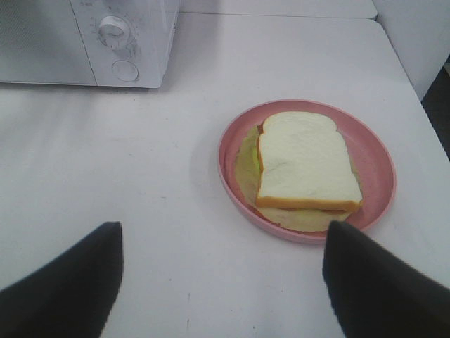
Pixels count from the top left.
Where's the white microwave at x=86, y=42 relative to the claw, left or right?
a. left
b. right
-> a
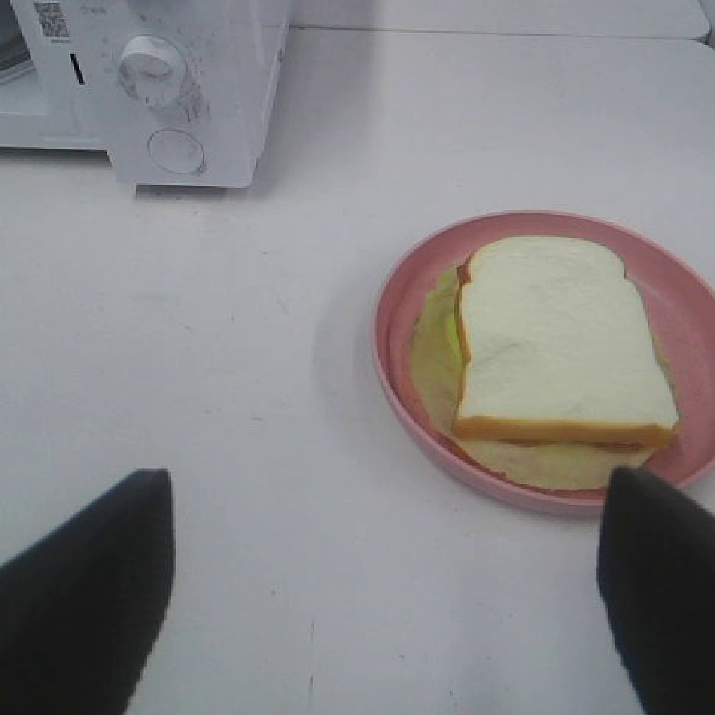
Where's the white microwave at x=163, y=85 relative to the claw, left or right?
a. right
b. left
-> b
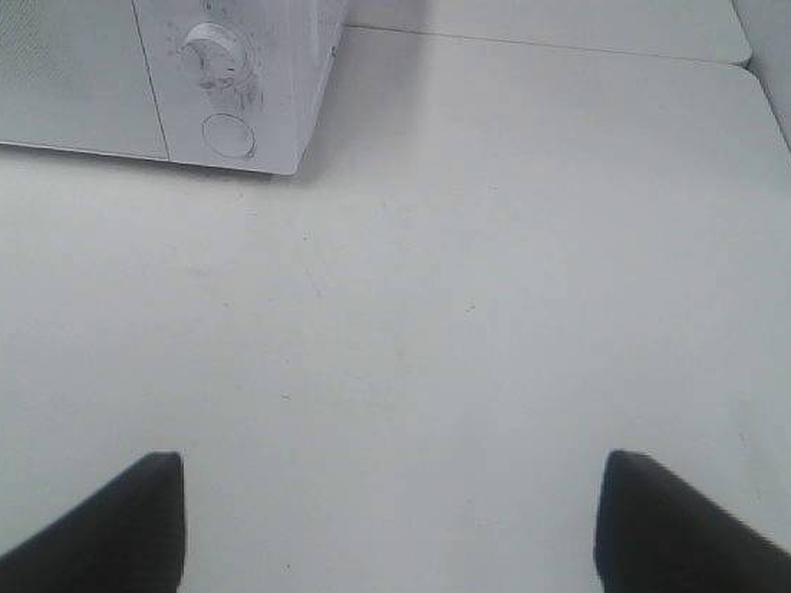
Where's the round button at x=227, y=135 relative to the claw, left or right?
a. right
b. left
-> b
